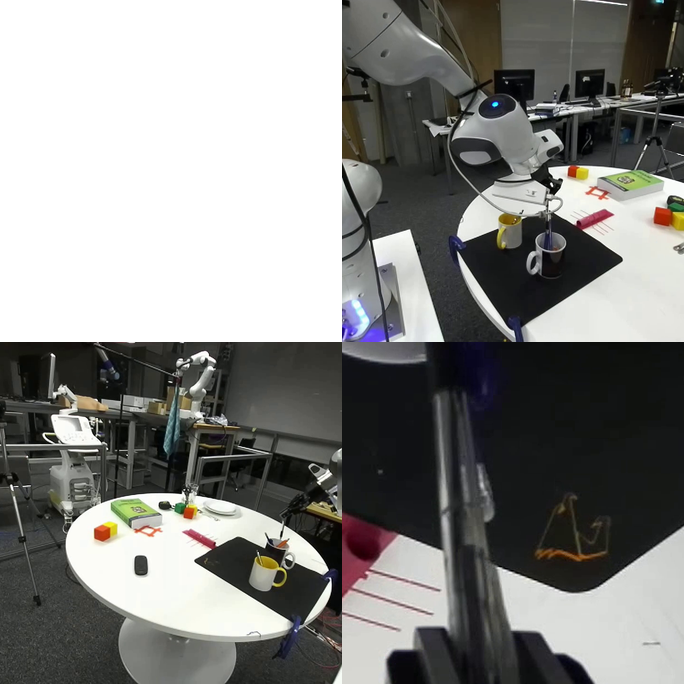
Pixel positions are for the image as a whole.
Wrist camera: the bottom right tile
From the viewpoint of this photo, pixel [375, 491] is 18.9 in away.
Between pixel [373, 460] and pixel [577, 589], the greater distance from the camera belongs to pixel [577, 589].
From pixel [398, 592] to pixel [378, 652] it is 3.5 in.
